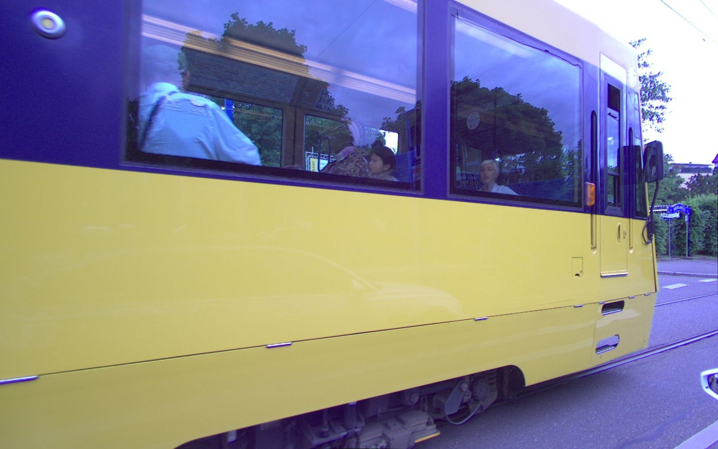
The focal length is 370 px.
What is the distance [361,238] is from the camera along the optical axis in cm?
194

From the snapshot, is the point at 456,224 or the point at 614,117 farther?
the point at 614,117

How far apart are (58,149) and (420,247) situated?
169 cm

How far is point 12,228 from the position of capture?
1.11m

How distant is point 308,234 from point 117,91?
91 centimetres

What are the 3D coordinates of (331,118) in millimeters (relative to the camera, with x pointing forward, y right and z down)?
(2567, -209, -728)

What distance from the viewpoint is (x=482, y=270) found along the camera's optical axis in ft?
7.88

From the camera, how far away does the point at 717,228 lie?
24079 millimetres

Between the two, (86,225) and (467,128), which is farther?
(467,128)

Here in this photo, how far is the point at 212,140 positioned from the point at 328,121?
3.48ft

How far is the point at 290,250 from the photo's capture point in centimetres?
168

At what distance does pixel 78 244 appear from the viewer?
3.98 ft

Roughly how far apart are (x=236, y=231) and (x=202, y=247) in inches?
5.9

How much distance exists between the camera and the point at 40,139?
1.20 m

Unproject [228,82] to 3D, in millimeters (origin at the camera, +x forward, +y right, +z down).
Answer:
(1655, -598, -625)

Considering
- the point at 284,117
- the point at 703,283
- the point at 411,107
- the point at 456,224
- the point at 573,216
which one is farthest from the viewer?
the point at 703,283

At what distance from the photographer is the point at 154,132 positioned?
1439 mm

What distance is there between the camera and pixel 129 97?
4.82 feet

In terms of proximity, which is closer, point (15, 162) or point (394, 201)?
point (15, 162)

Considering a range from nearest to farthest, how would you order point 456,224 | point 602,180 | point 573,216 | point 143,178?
1. point 143,178
2. point 456,224
3. point 573,216
4. point 602,180

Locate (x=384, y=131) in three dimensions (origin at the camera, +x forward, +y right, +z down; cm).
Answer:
(204, 12, -51)

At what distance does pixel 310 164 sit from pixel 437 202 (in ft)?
5.11

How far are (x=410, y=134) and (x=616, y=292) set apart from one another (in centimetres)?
265
